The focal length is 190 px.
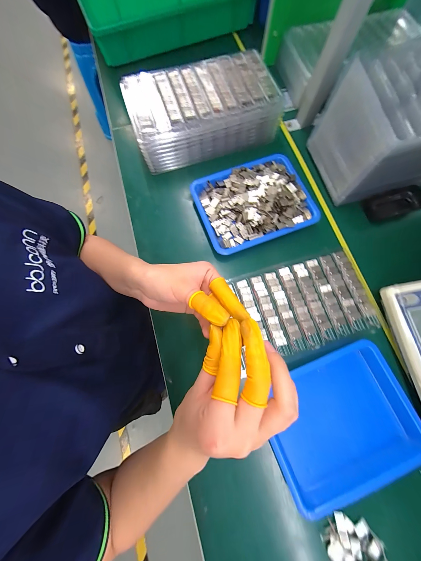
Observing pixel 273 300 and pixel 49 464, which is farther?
pixel 273 300

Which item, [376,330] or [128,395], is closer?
[128,395]

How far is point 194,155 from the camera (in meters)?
0.421

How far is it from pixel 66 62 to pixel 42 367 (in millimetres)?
2786

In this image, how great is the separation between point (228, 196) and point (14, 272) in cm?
33.8

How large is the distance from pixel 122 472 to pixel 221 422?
230 millimetres

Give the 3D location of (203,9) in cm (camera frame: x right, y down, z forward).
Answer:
(-1.8, -69.4, 48.6)

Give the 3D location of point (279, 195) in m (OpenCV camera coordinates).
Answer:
(0.130, -0.161, 0.358)

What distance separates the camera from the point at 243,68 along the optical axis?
390 millimetres

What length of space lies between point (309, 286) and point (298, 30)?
0.573 m

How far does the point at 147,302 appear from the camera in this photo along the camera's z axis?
222 millimetres

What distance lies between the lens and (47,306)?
18.3cm

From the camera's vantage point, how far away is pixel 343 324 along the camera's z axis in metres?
0.331

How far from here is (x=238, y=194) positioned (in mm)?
380

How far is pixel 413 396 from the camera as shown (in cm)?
29.8

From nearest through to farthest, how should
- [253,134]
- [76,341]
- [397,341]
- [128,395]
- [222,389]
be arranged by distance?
[222,389]
[76,341]
[128,395]
[397,341]
[253,134]

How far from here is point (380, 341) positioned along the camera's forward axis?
1.082 feet

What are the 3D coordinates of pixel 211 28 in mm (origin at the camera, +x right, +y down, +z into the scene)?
(3, -705, 529)

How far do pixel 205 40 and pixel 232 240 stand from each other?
63.2cm

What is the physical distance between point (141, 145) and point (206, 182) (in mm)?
136

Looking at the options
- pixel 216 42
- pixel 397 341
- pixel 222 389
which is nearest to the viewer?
pixel 222 389

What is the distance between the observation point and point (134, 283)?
216mm

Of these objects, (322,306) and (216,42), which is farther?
(216,42)
